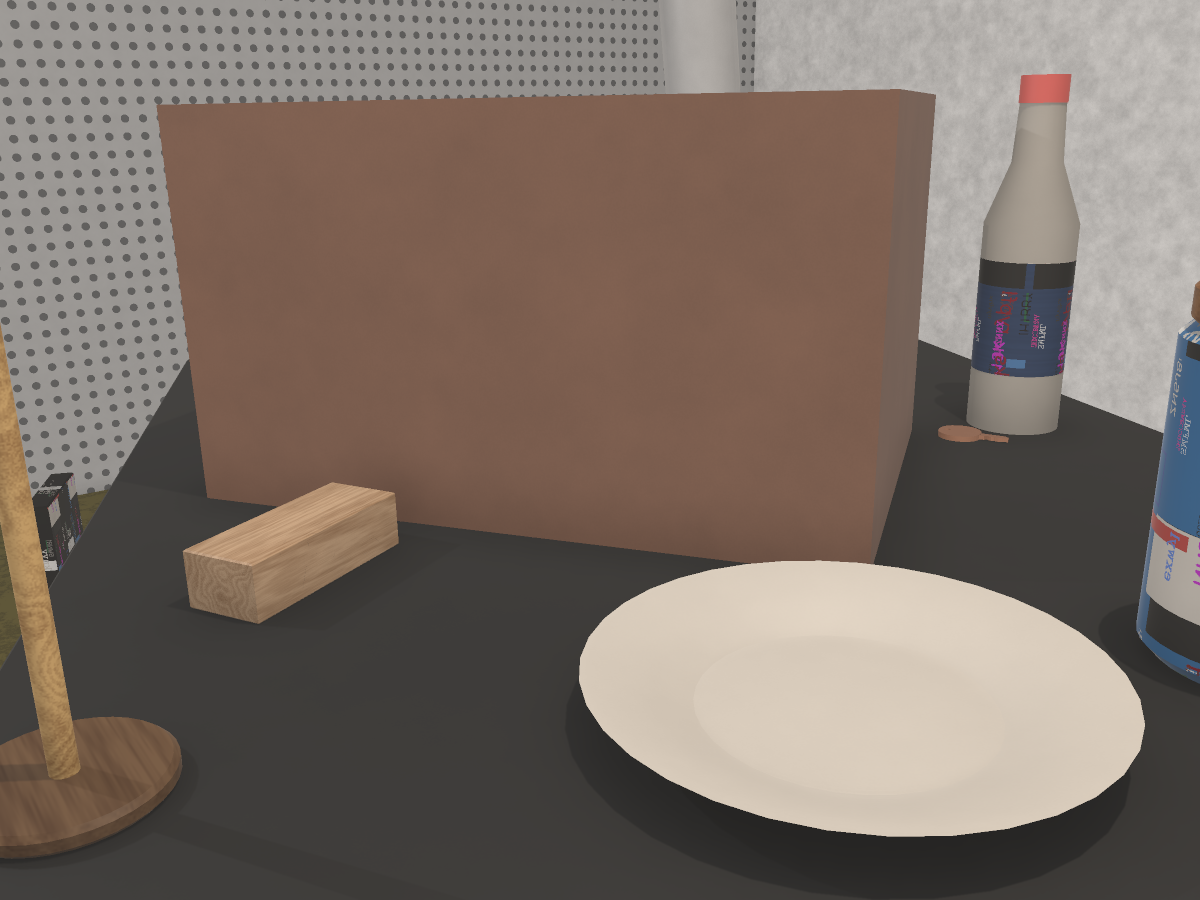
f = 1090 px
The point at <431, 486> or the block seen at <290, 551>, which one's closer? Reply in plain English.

Should be the block seen at <290, 551>.

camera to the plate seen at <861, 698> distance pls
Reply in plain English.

Roughly 40.3 cm from the viewpoint.

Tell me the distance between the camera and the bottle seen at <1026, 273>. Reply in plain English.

70.5 cm from the camera.

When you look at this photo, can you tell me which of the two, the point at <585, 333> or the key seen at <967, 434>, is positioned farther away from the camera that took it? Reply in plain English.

The more distant is the key seen at <967, 434>.

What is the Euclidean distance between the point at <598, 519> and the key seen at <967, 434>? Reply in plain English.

The distance is about 30.3 cm.

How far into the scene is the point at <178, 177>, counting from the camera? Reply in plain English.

Approximately 58.2 cm.

